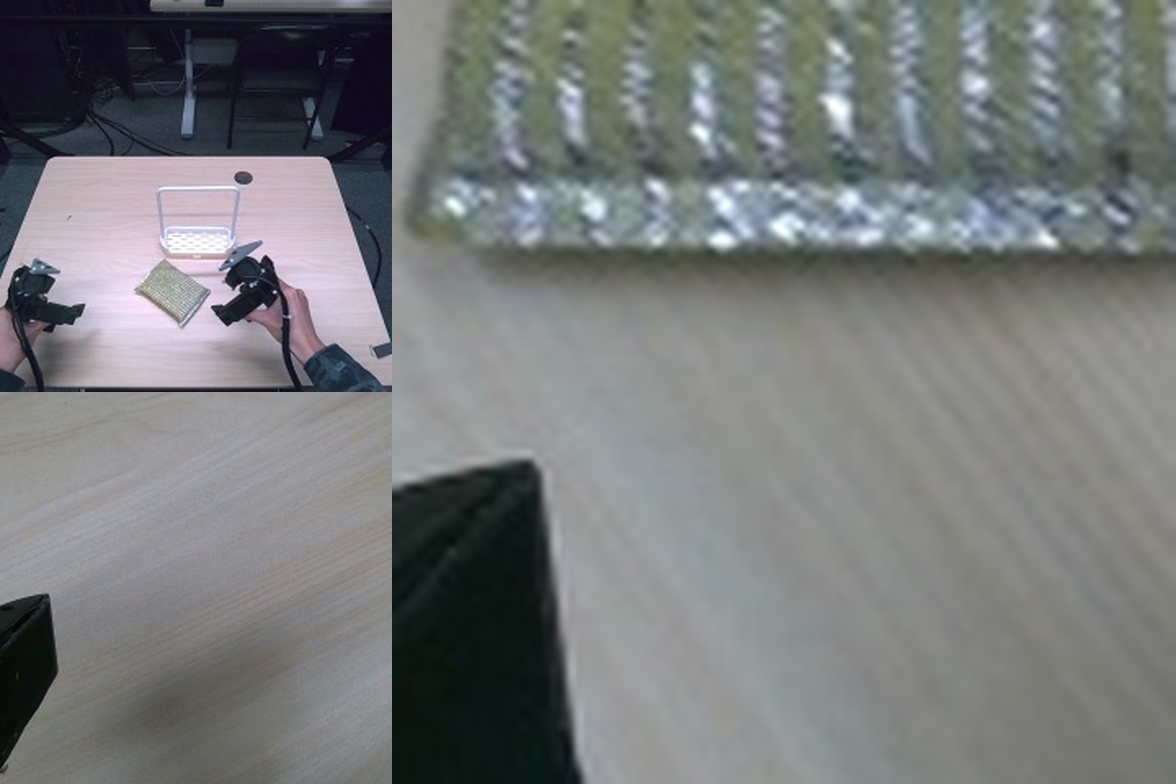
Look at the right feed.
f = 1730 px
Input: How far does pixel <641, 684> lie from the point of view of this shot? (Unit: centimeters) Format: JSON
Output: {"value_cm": 17.3}
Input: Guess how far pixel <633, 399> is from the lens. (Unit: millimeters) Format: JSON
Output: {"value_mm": 181}
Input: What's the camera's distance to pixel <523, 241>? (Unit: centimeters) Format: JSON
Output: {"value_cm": 18.8}
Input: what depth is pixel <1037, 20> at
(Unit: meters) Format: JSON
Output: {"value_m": 0.181}
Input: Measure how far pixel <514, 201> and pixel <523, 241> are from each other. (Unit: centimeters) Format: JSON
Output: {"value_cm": 0.4}
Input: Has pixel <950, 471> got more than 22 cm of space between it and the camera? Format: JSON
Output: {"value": false}
